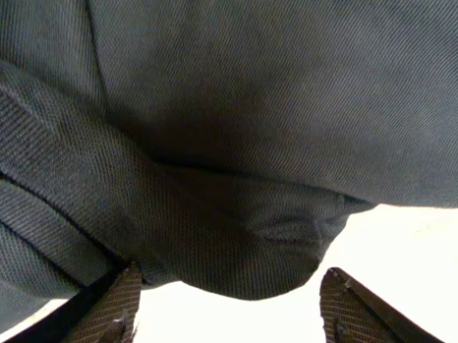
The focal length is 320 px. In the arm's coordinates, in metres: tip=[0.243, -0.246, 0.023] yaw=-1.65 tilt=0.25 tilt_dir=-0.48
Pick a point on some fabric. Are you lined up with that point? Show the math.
Fabric: pixel (167, 128)
Spot straight below the gripper: (229, 275)
Gap right in the picture ≈ -0.019 m
Gap up in the picture ≈ 0.044 m
Picture right, in the arm's axes = (cos(yaw), sin(yaw)) = (cos(-1.65), sin(-1.65)) = (-0.079, -0.997)
Picture up, in the arm's axes = (-sin(yaw), cos(yaw)) = (0.997, -0.079)
Move = gap right × picture right + gap up × picture up = -0.019 × (-0.079, -0.997) + 0.044 × (0.997, -0.079) = (0.045, 0.015) m
New position = tip + move = (0.243, -0.246) + (0.045, 0.015) = (0.288, -0.231) m
Length of the move = √(0.045² + 0.015²) = 0.047 m
Lined up (within 0.02 m)? 0.047 ≥ 0.02, so no
